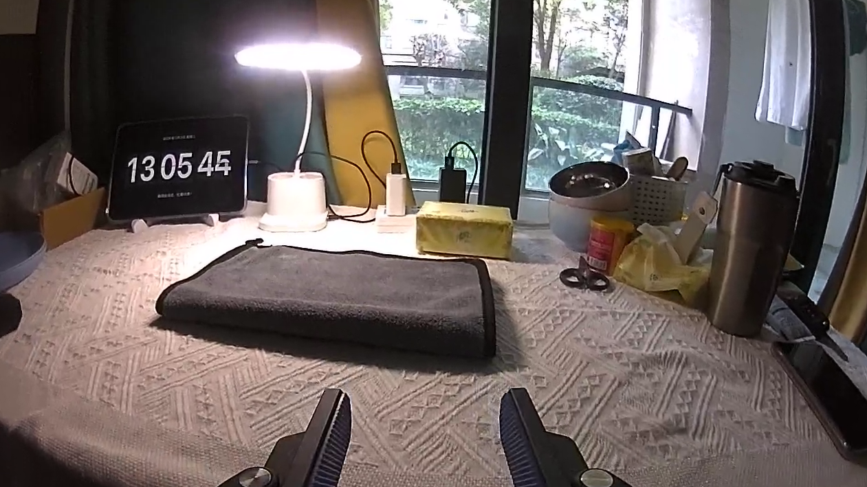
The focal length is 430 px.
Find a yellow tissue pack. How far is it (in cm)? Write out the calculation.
Pixel: (465, 228)
Opposite edges: (416, 226), (512, 233)
Size in the image = sqrt((512 - 416)^2 + (233 - 226)^2) = 96 px
Physical size ≈ 12.0 cm
Depth = focal length * physical size / size in the image = 430 * 12.0 / 96 = 53.8 cm
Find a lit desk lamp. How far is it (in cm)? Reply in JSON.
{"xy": [297, 58], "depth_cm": 45.5}
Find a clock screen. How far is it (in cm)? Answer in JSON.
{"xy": [180, 170], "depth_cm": 60.2}
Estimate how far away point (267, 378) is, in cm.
28.2
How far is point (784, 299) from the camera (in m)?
0.376
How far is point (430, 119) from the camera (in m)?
2.339
